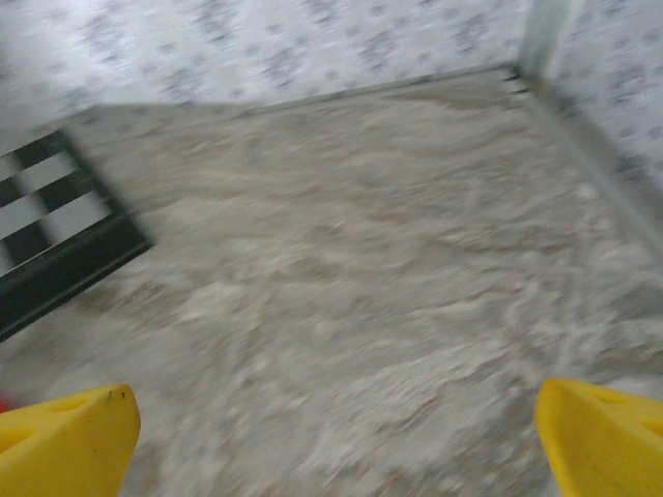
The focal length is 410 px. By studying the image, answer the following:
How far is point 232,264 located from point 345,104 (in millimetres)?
247

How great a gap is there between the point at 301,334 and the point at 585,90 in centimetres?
43.1

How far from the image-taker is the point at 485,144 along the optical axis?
1.352 ft

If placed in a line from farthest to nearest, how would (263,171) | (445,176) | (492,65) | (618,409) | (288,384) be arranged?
(492,65) > (263,171) > (445,176) > (288,384) > (618,409)

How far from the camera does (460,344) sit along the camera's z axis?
285 millimetres

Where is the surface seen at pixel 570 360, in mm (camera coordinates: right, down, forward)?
(161, 76, 272)

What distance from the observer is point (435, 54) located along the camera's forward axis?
19.57 inches

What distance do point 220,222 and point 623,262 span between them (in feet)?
1.116

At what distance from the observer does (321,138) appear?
1.442ft

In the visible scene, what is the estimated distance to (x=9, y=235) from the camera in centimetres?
33.0

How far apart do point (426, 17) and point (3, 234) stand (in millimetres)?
474

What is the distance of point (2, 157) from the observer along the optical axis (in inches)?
15.57

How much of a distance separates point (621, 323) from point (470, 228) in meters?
0.128

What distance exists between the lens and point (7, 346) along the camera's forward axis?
313 mm

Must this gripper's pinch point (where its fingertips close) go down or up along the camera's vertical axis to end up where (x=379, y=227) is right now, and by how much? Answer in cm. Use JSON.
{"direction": "up", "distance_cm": 5.5}

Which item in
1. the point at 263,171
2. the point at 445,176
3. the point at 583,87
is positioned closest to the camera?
the point at 445,176

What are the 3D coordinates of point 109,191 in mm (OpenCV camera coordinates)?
(-196, -51, 352)

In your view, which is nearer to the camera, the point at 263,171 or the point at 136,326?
the point at 136,326

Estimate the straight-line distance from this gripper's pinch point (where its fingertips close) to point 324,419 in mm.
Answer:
185

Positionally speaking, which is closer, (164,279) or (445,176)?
(164,279)

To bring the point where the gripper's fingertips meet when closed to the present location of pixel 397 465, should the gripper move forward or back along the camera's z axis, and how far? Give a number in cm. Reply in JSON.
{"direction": "forward", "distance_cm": 14.9}

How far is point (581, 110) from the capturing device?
471mm

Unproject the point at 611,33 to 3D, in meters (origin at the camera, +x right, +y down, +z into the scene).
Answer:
(0.286, -0.221, 0.411)

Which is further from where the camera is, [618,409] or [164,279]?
[164,279]

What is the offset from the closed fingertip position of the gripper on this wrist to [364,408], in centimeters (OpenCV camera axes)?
(1.9, 6.9, 17.1)

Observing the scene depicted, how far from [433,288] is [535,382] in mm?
94

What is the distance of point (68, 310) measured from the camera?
32.9 cm
